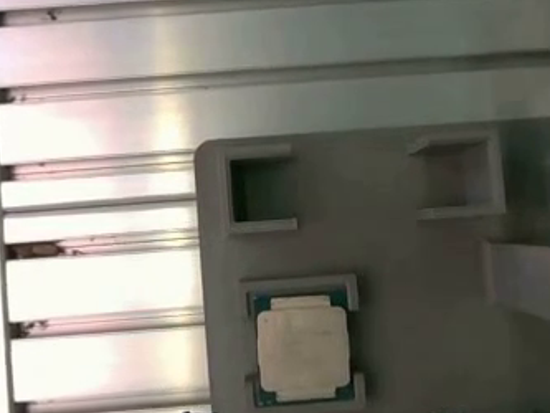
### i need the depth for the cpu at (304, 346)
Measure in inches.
Somewhere near 12.2 in.

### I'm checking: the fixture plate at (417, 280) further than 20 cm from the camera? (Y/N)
Y

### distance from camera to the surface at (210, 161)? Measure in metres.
Roughly 0.327 m.

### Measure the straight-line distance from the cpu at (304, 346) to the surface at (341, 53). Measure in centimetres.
It's about 14.8 cm.

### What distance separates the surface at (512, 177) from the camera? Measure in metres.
0.328 m or so.

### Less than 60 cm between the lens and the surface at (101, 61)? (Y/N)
Y

